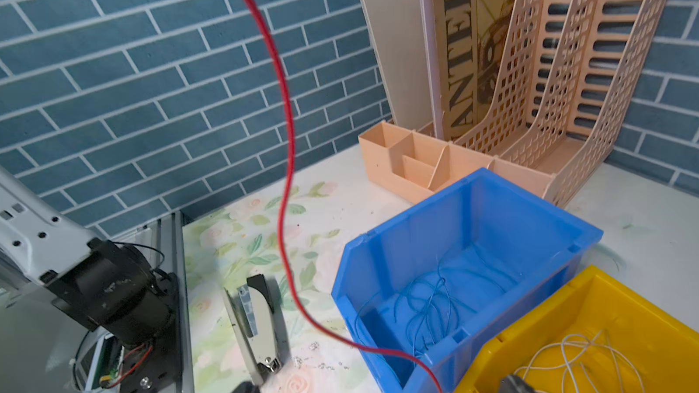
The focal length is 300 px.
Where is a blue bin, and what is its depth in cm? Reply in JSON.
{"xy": [456, 267], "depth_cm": 41.3}
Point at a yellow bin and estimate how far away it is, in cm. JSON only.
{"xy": [695, 378], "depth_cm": 24.1}
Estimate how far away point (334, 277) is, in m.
0.444
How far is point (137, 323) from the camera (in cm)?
38.5
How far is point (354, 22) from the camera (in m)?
0.653
